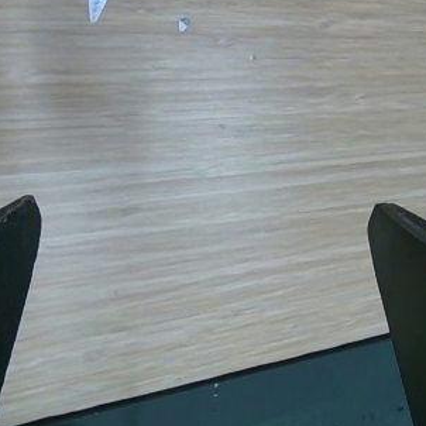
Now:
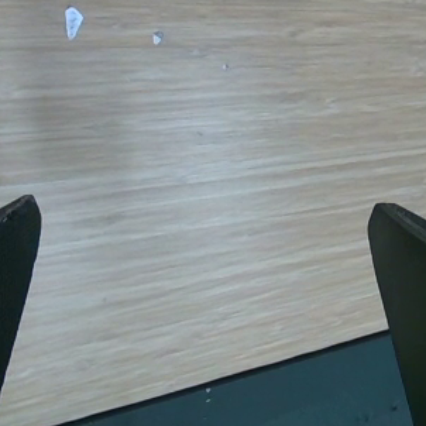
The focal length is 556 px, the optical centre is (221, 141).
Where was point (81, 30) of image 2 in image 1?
[104, 13]
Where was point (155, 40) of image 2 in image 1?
[181, 26]
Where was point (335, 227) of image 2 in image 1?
[354, 227]
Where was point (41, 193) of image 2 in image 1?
[56, 183]
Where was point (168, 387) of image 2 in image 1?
[176, 380]
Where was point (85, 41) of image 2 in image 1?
[108, 25]
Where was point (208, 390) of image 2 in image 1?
[215, 384]
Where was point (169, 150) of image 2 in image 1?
[190, 142]
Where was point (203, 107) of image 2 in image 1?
[227, 99]
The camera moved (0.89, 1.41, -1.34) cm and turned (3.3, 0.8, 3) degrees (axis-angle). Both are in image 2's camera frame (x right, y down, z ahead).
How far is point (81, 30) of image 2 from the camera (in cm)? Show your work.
In image 1: (104, 13)
Lens distortion: small
With the camera's turn undone = (104, 13) rotated by (-3.3, -0.8, -3) degrees = (92, 52)
Parallax in y = 52 - 30 = 22 px
Pixels from centre = 52 - 141 = -89 px
Depth = (focal length · move down - pixels from centre · move ahead) / parallax = (556 · 1.41 - (-89) · (-1.34)) / 22 = (783.96 - 119.26) / 22 = 664.7 / 22 = 30.2 cm
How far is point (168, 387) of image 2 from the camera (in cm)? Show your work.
In image 1: (176, 380)
Lens distortion: small
With the camera's turn undone = (176, 380) rotated by (-3.3, -0.8, -3) degrees = (181, 422)
Parallax in y = 422 - 387 = 35 px
Pixels from centre = 422 - 141 = 281 px
Depth = (focal length · move down - pixels from centre · move ahead) / parallax = (556 · 1.41 - 281 · (-1.34)) / 35 = (783.96 - (-376.54)) / 35 = 1160.5 / 35 = 33.2 cm
